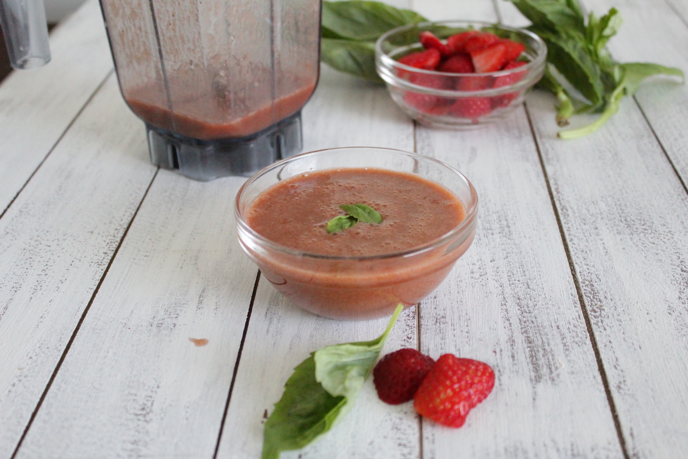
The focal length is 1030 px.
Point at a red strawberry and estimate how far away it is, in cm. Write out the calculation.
Location: (453, 389)
Opposite edges: (420, 413), (488, 365)
Size in the image = sqrt((488 - 420)^2 + (413 - 365)^2) = 83 px
Real size: about 3.8 cm
Depth = focal length * real size / size in the image = 1030 * 3.8 / 83 = 47.2 cm
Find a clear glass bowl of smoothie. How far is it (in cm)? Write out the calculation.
Location: (360, 246)
Opposite edges: (239, 232), (474, 223)
Size in the image = sqrt((474 - 239)^2 + (232 - 223)^2) = 235 px
Real size: about 11.9 cm
Depth = focal length * real size / size in the image = 1030 * 11.9 / 235 = 52.2 cm
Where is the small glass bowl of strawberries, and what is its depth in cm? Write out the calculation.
Location: (459, 70)
Opposite edges: (378, 71), (544, 69)
Size in the image = sqrt((544 - 378)^2 + (71 - 69)^2) = 166 px
Real size: about 11.7 cm
Depth = focal length * real size / size in the image = 1030 * 11.7 / 166 = 72.6 cm
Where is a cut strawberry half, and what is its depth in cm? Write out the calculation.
Location: (427, 103)
Opposite edges: (404, 96), (448, 109)
Size in the image = sqrt((448 - 404)^2 + (109 - 96)^2) = 46 px
Real size: about 3.2 cm
Depth = focal length * real size / size in the image = 1030 * 3.2 / 46 = 71.7 cm
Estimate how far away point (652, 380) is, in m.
0.496
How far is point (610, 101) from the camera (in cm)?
73.3
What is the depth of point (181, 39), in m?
0.600
